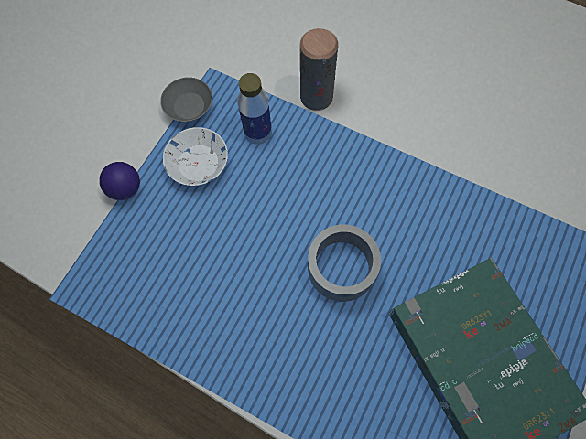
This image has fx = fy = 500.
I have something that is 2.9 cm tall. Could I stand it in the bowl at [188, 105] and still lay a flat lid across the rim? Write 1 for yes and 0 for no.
0
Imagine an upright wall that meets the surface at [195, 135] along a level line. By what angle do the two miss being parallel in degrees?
35°.
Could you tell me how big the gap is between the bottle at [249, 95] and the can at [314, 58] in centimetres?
6.4 cm.
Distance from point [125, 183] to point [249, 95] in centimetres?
21.7 cm.
